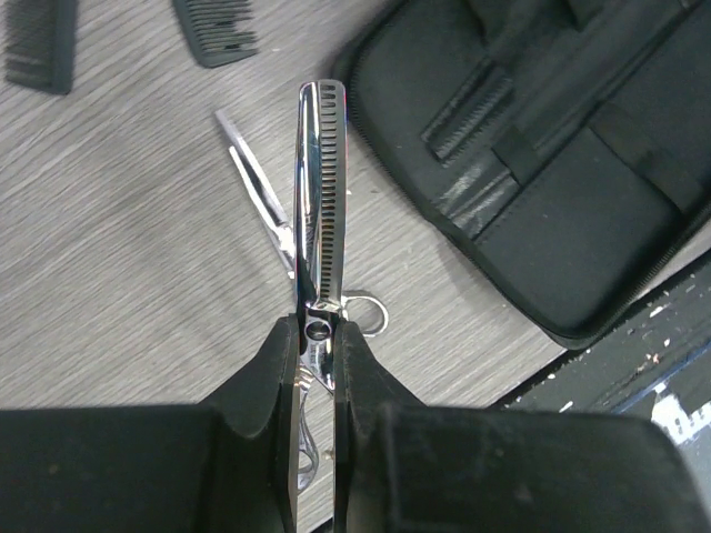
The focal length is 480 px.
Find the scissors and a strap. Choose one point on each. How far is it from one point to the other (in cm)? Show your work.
Scissors: at (274, 219), depth ≈ 24.7 cm
Strap: at (614, 127), depth ≈ 26.7 cm
Offset across the image ≈ 19.6 cm
Depth offset = 26.7 - 24.7 = 2.0 cm
Straight-line distance = √(offset across the image² + depth offset²) = √(19.6² + 2.0²) = 19.7 cm
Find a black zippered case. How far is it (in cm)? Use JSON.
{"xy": [569, 121], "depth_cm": 26.5}
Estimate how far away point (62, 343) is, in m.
0.239
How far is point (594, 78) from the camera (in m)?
0.263
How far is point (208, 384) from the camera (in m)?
0.263
